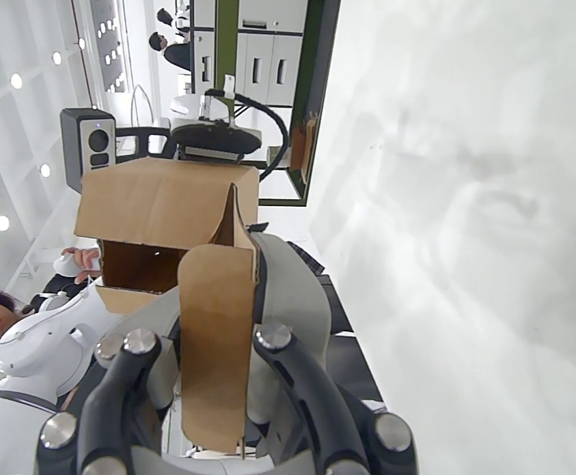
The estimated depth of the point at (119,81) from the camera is 223.1 inches.
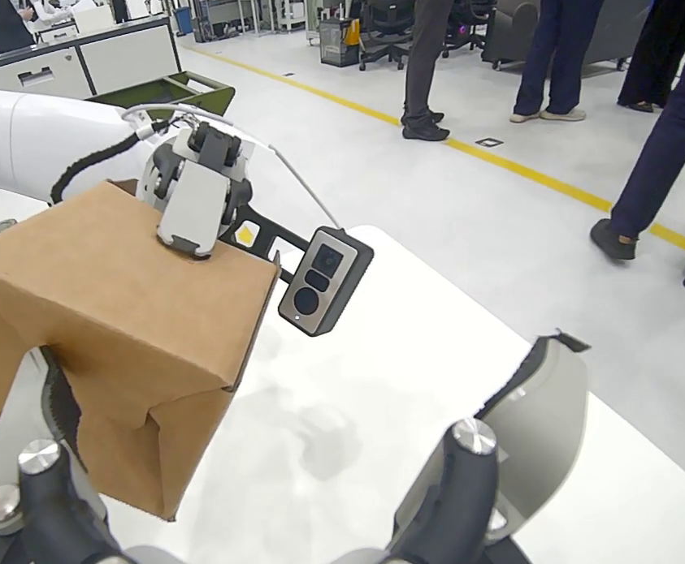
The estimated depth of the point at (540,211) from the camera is 69.0 inches.
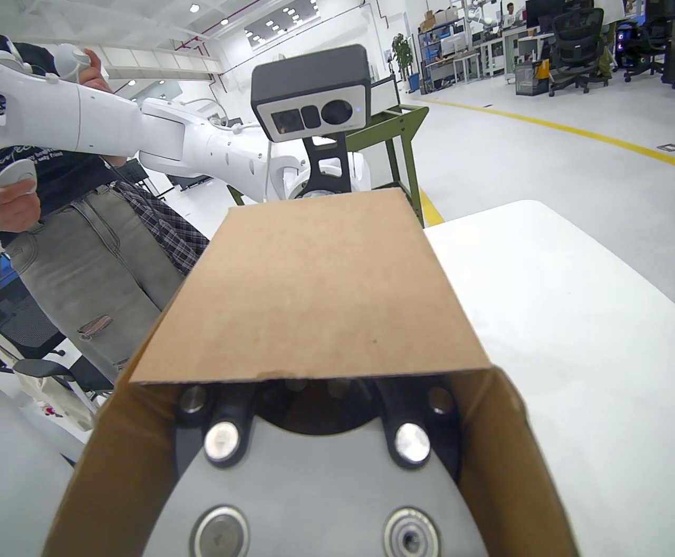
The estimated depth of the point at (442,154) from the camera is 88.8 inches.
